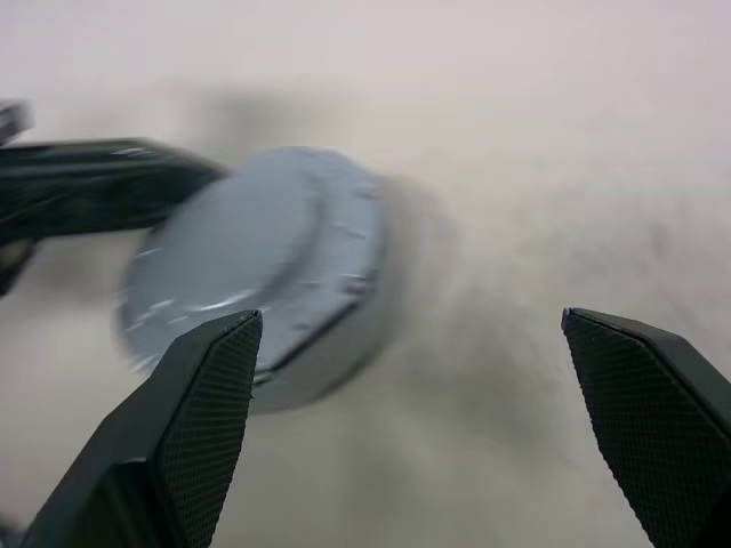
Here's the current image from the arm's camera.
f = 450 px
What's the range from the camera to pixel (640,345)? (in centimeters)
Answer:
Approx. 7.5 cm.
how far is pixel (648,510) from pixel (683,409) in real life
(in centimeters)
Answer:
Approx. 2.0 cm.
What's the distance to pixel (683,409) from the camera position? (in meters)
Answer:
Approx. 0.065 m.
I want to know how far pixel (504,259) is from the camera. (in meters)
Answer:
Approx. 0.147 m.
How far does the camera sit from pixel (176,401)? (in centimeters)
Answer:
Approx. 6.3 cm.
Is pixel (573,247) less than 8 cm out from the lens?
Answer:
No.
